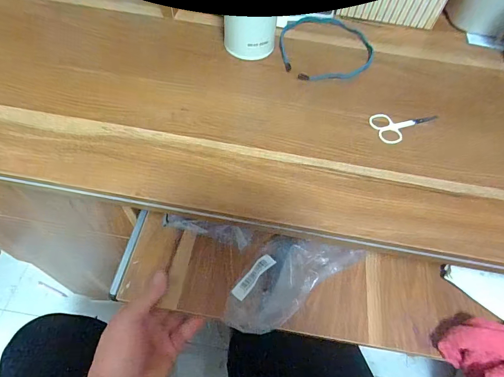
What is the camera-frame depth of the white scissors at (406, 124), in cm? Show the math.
Edge pixels: (370, 116), (434, 119)
Real span across the line of sight ≈ 7.4 cm
Span in the image = √((434 - 370)² + (119 - 116)²) = 64 px
Focal length ≈ 330 px
Distance = focal length × real span / span in the image = 330 × 7.4 / 64 = 38.2 cm
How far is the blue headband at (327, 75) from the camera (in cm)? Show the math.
Edge pixels: (279, 48), (373, 48)
Real span across the line of sight ≈ 12.5 cm
Span in the image = 373 - 279 = 94 px
Distance = focal length × real span / span in the image = 330 × 12.5 / 94 = 43.9 cm
